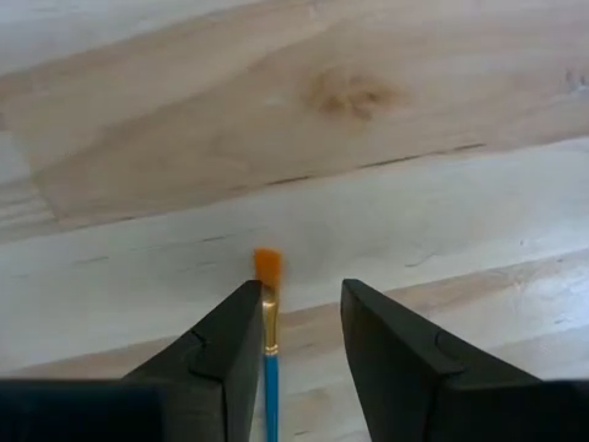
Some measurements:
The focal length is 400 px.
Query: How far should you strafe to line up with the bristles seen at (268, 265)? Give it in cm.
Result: 1.0 to the left
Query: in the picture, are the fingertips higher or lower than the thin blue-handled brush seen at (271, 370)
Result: higher
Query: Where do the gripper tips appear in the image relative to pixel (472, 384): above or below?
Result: above
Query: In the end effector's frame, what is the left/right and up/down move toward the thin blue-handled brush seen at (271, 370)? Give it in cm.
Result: 0.9 to the left; 4.0 down
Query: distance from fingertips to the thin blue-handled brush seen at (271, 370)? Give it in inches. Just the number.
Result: 1.7
